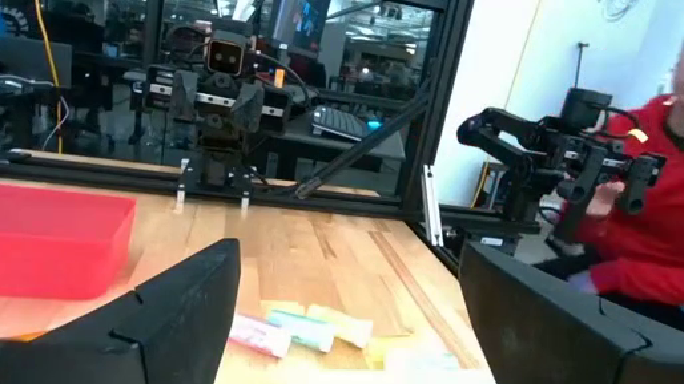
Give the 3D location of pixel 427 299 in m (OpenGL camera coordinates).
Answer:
(0.105, -0.134, -0.544)

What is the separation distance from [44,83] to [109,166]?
162.7 cm

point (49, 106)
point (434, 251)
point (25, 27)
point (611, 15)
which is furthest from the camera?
point (611, 15)

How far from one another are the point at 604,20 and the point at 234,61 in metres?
2.679

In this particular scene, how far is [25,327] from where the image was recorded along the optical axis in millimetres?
344

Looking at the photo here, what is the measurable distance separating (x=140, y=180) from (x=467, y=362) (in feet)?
1.874

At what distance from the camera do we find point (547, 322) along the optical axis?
0.074 meters

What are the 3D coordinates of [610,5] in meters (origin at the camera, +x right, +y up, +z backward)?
(1.496, 1.045, -2.488)

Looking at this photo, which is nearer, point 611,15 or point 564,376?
point 564,376

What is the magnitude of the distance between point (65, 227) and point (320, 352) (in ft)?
1.059

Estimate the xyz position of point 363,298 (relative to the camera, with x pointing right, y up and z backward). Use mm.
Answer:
(25, -126, -514)

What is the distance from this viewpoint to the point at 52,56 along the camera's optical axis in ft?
6.511

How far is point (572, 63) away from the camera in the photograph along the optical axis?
2.595 meters

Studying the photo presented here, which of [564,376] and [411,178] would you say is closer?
[564,376]

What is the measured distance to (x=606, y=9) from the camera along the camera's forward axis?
8.184 feet

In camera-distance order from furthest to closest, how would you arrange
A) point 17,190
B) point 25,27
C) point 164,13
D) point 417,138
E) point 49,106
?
point 25,27 > point 49,106 > point 164,13 > point 417,138 > point 17,190

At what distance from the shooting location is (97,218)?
479 mm

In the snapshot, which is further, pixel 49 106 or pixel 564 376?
pixel 49 106

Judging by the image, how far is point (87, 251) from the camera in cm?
37.2

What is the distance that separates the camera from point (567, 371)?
7.0cm

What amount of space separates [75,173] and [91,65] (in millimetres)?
2638

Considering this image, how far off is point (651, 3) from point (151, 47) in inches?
105.13

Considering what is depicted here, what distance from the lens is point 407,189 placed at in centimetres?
81.4
